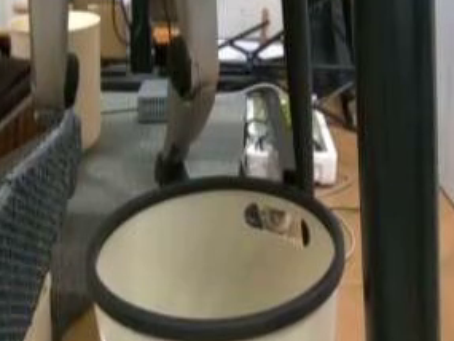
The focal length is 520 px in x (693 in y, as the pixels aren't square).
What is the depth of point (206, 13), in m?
1.005
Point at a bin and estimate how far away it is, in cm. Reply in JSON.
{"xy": [215, 273], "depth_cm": 57.3}
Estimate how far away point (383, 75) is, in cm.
30.4
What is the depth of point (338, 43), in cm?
222.7
